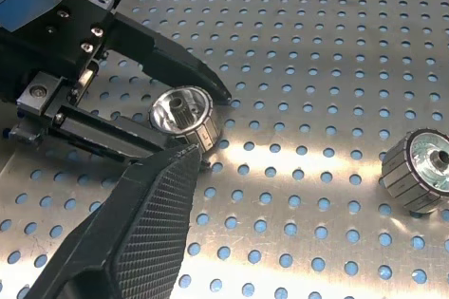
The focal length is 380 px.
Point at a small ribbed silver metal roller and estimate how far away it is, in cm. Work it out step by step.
Location: (420, 175)
Endpoints: (404, 137), (441, 202)
Apparent span = √((441 − 404)² + (202 − 137)²) = 75 px
Physical span ≈ 3.4 cm
Depth = focal length × physical span ÷ apparent span = 380 × 3.4 ÷ 75 = 17.2 cm
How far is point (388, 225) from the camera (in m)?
0.19
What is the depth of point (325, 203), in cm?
20.2
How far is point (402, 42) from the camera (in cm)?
27.4
